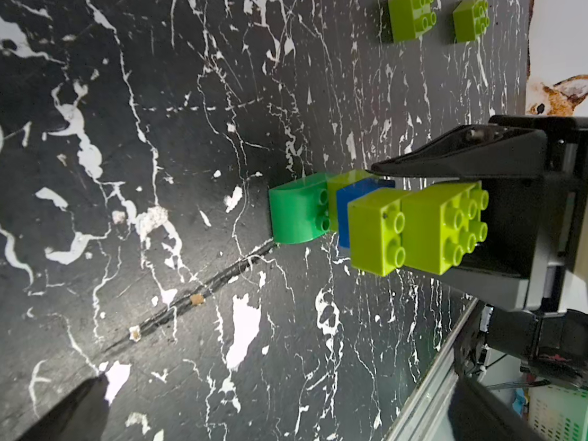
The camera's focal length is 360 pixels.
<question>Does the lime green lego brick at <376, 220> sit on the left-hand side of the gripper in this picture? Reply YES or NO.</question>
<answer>NO.</answer>
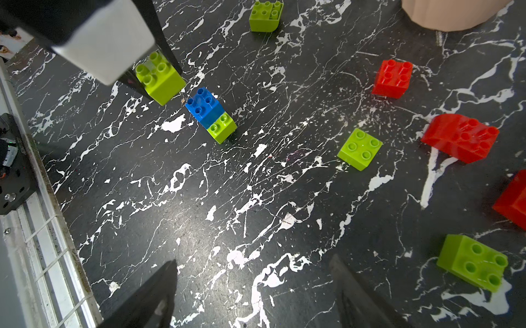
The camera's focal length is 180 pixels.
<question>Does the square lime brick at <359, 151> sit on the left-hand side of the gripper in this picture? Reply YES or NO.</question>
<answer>NO.</answer>
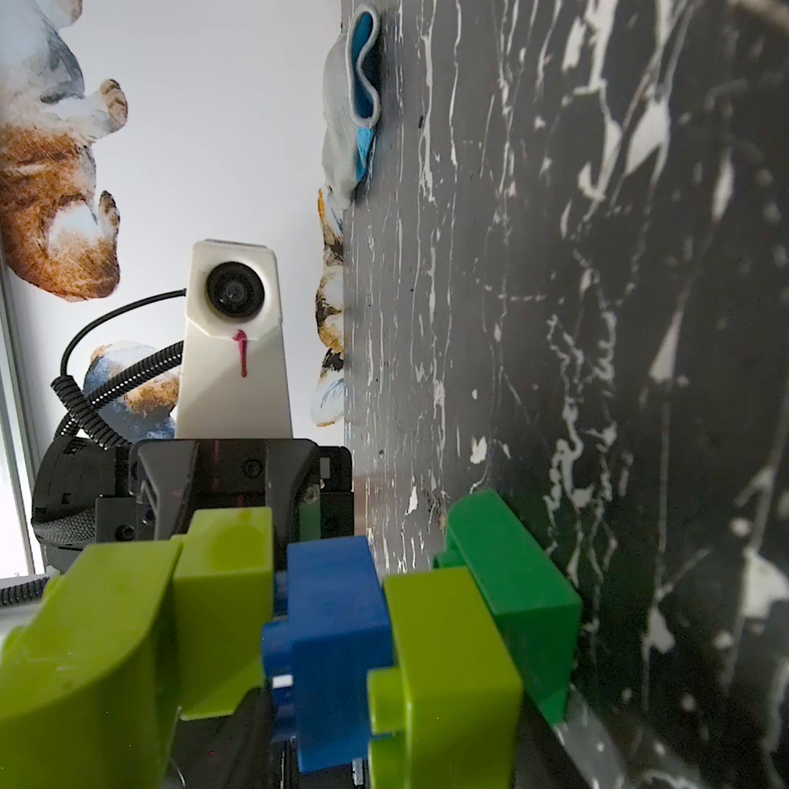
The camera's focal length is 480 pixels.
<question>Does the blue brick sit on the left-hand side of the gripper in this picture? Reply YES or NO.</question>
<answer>YES.</answer>
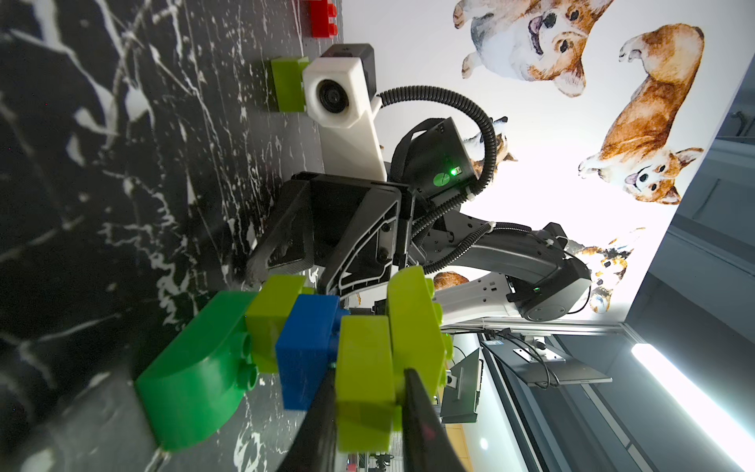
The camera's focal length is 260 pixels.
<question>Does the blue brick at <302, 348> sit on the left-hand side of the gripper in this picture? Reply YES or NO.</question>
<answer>YES.</answer>
